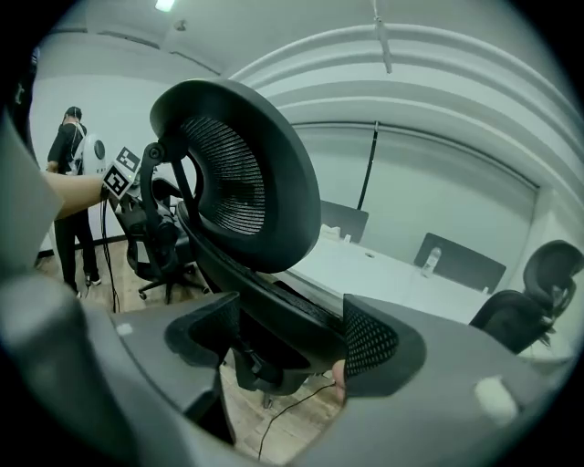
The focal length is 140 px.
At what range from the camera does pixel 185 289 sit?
1.09 meters

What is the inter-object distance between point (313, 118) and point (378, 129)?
24.52 inches

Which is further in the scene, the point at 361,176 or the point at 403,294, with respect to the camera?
the point at 361,176

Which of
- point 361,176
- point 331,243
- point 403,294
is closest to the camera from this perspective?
point 403,294

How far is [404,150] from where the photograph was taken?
0.84 meters

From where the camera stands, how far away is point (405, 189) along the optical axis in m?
0.91

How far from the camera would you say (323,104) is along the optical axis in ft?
3.14

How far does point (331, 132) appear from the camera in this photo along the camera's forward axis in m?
1.14

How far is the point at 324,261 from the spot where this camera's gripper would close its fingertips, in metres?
0.61

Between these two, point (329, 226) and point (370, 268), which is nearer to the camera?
point (370, 268)

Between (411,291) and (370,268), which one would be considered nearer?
(411,291)

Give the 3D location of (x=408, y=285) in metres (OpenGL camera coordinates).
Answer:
(0.567, -0.276, -0.529)

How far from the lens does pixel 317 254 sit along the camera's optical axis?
0.74m

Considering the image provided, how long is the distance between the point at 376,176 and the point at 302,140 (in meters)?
0.84

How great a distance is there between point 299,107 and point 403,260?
171.0 cm

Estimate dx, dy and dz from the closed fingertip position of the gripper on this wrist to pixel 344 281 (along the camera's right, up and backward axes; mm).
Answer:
(226, -164, -429)

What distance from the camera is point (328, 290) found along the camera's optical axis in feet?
1.56

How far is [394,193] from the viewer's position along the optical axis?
0.96m

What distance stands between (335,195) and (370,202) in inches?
13.09

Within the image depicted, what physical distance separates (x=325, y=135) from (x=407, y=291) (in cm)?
140.5

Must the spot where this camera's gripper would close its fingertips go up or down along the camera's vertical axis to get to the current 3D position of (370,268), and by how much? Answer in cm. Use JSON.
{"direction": "down", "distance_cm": 15.5}

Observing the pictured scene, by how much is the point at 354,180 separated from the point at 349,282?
0.94 meters

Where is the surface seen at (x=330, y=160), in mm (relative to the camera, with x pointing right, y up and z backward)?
(369, 662, -1211)

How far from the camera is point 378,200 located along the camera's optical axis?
1.05 m

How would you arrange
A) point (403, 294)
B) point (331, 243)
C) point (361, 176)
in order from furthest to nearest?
1. point (361, 176)
2. point (331, 243)
3. point (403, 294)

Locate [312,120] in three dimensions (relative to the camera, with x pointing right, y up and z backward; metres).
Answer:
(0.211, 1.116, -1.198)
